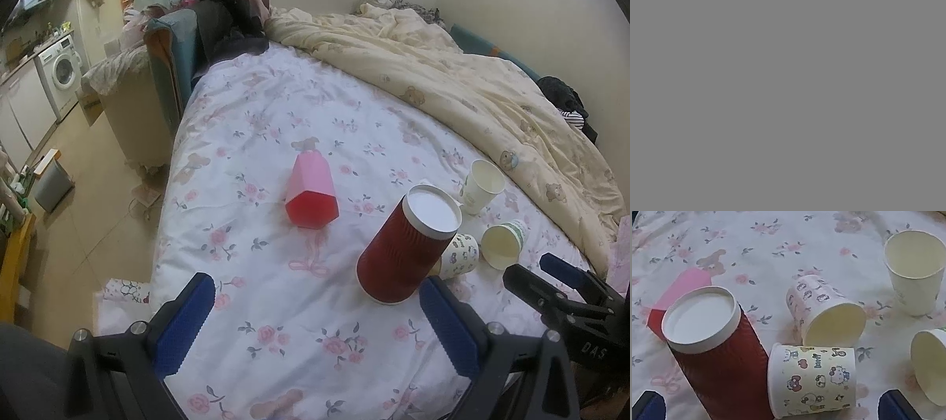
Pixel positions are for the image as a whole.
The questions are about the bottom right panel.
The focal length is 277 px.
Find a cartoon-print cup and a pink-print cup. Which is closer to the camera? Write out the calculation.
Cartoon-print cup: at (812, 379), depth ≈ 21.6 cm
Pink-print cup: at (823, 310), depth ≈ 24.6 cm
Compare the depths: 21.6 < 24.6
Closer to the camera: cartoon-print cup
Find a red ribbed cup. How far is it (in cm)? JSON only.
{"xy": [720, 364], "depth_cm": 19.1}
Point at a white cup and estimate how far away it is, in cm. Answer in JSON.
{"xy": [917, 270], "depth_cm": 27.4}
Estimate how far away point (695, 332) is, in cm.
18.3
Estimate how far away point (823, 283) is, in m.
0.286
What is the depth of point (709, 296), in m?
0.208
